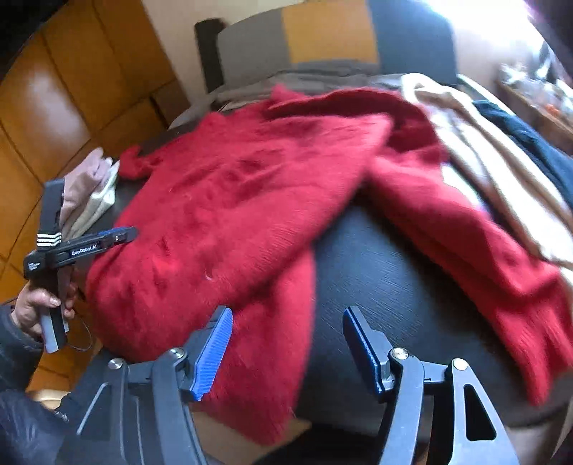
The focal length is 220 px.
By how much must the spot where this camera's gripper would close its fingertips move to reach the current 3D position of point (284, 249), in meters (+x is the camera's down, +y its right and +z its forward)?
(-0.034, -0.003, 0.028)

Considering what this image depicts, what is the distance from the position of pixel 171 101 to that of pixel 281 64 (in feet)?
2.87

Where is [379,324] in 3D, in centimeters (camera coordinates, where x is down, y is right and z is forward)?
(5.7, 6.7, 14.0)

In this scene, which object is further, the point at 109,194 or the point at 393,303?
the point at 109,194

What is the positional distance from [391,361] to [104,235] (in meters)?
0.33

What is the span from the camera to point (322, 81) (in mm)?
642

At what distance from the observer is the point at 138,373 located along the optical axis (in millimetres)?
59

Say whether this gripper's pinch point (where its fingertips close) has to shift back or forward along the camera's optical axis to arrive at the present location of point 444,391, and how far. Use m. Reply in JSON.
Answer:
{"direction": "back", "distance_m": 0.076}

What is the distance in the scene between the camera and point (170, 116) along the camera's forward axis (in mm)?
1136

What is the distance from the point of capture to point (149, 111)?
97.7cm

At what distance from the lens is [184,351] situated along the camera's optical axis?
2.80 inches

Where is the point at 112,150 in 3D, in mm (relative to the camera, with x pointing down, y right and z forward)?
(-545, -985, 841)

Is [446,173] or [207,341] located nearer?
[207,341]

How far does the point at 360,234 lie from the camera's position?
18.6 cm

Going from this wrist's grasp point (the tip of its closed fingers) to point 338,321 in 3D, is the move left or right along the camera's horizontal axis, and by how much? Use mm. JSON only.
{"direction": "right", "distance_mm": 37}

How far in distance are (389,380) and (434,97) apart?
39.1 centimetres

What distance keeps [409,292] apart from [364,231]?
6.7 cm

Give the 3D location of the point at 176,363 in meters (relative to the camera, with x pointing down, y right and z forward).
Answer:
(0.043, -0.040, 0.064)

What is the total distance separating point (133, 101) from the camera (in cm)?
85.0

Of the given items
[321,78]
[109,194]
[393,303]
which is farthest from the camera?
[321,78]

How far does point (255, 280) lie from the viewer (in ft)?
0.50

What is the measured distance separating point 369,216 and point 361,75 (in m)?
0.79

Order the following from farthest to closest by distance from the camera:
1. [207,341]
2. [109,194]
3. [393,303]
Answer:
1. [109,194]
2. [393,303]
3. [207,341]

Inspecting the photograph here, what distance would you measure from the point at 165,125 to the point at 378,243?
1533 mm

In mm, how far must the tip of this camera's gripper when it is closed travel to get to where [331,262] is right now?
65

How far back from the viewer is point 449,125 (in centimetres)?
20.9

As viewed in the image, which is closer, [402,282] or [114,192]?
[402,282]
